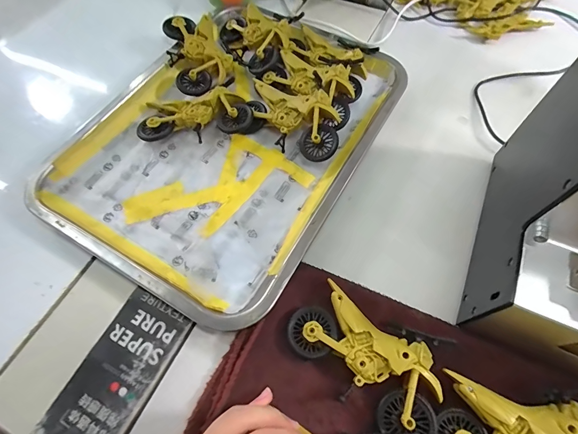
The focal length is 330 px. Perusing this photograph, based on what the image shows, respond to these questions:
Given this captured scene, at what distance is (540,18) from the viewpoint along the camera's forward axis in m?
0.425

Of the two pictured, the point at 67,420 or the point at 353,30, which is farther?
the point at 353,30

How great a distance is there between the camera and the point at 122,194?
31.8cm

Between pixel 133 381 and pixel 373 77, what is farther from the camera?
pixel 373 77

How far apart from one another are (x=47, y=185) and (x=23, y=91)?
1.151 feet

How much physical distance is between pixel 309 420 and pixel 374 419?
0.148 feet

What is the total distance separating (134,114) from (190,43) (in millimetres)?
102

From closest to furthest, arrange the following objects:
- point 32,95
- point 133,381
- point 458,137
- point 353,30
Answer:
point 133,381 → point 458,137 → point 353,30 → point 32,95

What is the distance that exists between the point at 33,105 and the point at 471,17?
2.412 ft

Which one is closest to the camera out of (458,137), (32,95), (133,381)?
(133,381)

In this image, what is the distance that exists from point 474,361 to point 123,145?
368 millimetres

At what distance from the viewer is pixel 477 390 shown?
226 mm

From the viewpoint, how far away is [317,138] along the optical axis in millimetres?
316

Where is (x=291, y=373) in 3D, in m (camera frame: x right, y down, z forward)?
(0.002, 0.116, 0.246)

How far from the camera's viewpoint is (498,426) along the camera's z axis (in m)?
0.217

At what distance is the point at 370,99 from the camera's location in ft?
1.240

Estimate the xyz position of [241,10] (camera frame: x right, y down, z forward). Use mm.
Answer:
(-63, -272, 438)

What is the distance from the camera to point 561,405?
22.3 cm

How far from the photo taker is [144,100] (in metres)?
0.365

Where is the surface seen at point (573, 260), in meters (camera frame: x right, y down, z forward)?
(0.177, 0.027, 0.206)

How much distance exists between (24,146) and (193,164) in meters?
0.625

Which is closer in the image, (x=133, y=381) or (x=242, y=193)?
(x=133, y=381)

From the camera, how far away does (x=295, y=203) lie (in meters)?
0.313
